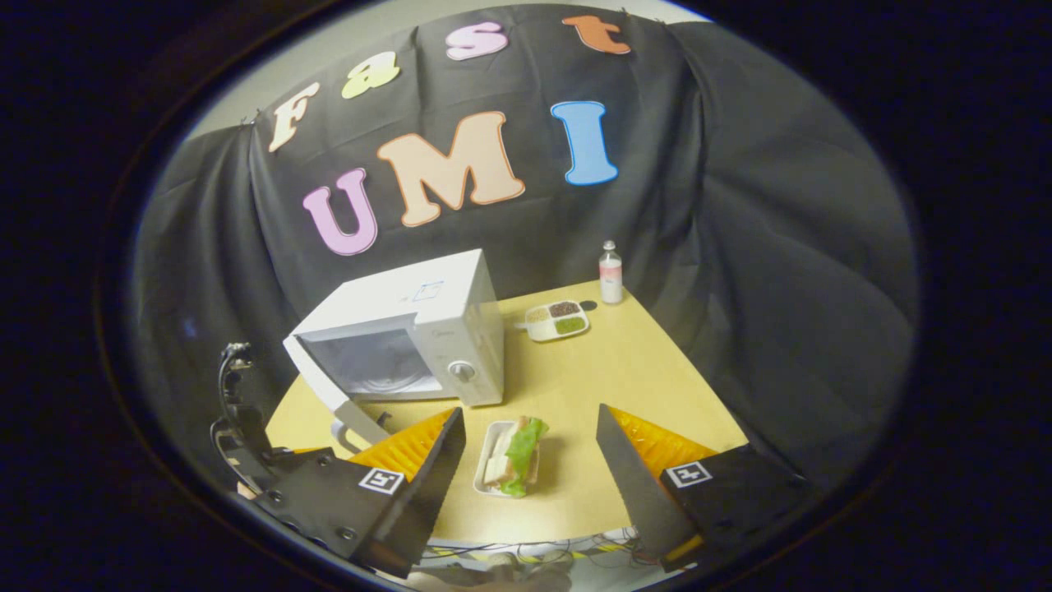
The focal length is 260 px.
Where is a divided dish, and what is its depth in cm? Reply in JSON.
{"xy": [557, 319], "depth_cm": 67.3}
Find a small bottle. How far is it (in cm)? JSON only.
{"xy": [610, 273], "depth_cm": 66.7}
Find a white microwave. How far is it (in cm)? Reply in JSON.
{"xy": [444, 308], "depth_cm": 37.5}
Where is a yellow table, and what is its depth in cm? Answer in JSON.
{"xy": [625, 370], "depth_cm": 48.6}
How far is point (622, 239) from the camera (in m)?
0.779
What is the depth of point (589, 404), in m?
0.434
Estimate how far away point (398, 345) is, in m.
0.626
